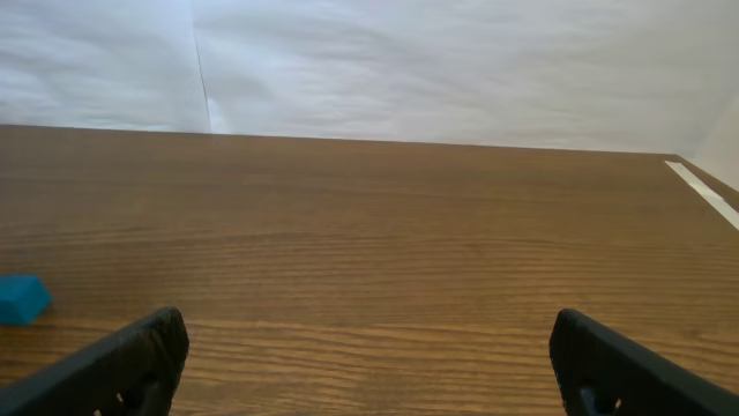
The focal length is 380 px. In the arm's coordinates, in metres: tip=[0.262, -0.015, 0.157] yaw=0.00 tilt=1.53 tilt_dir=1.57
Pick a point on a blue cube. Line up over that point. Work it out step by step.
Blue cube: at (21, 298)
Spot straight below the gripper: below the image
Gap right in the image ≈ -0.261 m
Gap up in the image ≈ 0.139 m
Image right, in the arm's axes = (cos(yaw), sin(yaw)) = (cos(0.00), sin(0.00)) = (1.000, 0.000)
Image up, in the arm's axes = (-sin(yaw), cos(yaw)) = (0.000, 1.000)
Move = gap right × image right + gap up × image up = -0.261 × (1.000, 0.000) + 0.139 × (0.000, 1.000) = (-0.261, 0.139) m
Target = tip + move = (0.262, -0.015) + (-0.261, 0.139) = (0.001, 0.124) m
Length of the move = √((-0.261)² + 0.139²) = 0.296 m
Lined up before the move (within 0.02 m)? 0.296 ≥ 0.02, so no
